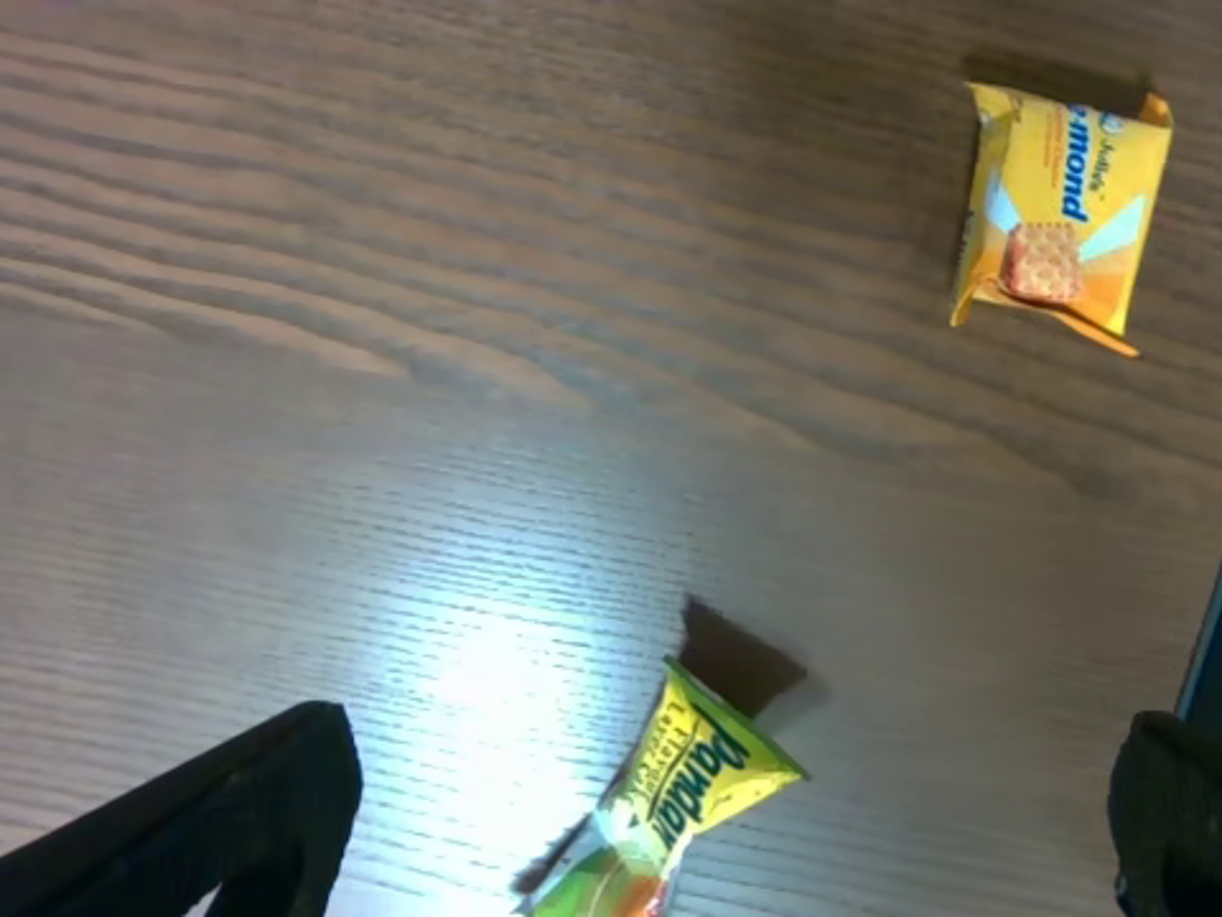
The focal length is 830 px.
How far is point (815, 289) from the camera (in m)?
0.263
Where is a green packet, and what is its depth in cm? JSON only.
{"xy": [709, 765], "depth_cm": 24.7}
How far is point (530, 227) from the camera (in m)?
0.256
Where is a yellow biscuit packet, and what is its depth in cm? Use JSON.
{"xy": [1070, 161], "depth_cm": 23.4}
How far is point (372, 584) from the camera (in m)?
0.270
